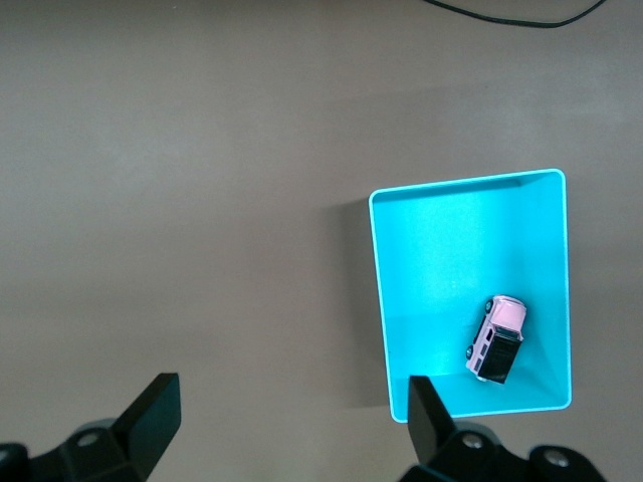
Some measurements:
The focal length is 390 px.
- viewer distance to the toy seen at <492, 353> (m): 0.560
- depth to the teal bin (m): 0.591
